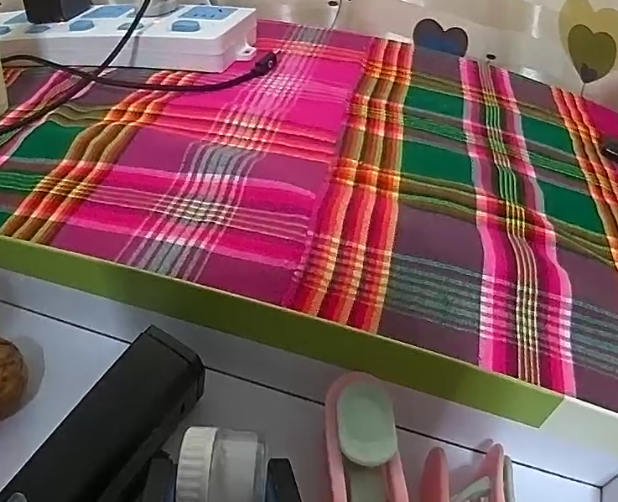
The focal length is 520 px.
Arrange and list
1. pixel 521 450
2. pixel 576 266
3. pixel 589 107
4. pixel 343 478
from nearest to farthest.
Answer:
pixel 343 478
pixel 521 450
pixel 576 266
pixel 589 107

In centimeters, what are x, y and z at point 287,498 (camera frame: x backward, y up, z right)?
(-9.4, -4.8, -0.3)

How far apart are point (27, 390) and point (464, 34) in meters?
0.405

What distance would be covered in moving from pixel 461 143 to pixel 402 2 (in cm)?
18.8

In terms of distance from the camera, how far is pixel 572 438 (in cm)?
12.2

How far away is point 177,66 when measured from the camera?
313 mm

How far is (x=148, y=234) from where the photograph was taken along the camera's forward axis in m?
0.195

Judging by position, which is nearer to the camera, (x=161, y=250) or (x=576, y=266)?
(x=161, y=250)

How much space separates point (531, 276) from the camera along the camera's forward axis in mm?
198

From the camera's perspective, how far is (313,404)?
144 mm

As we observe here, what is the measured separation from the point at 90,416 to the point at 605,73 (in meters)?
0.459

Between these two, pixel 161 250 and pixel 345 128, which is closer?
pixel 161 250

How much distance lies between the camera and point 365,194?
22.6 centimetres

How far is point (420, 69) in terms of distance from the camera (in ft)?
1.158

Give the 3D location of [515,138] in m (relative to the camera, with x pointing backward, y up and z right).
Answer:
(-0.292, 0.071, 0.126)

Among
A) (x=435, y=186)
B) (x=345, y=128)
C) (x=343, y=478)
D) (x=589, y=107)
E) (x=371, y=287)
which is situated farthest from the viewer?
(x=589, y=107)

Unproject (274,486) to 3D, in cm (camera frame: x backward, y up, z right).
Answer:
(-9.8, -4.8, -0.6)

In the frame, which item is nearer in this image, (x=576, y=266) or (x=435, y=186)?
(x=576, y=266)

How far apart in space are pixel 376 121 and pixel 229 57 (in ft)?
0.357

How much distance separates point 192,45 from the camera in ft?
0.998

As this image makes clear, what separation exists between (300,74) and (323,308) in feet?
0.651

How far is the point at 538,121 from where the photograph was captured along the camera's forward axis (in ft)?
1.040

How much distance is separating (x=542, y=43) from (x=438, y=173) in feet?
0.840
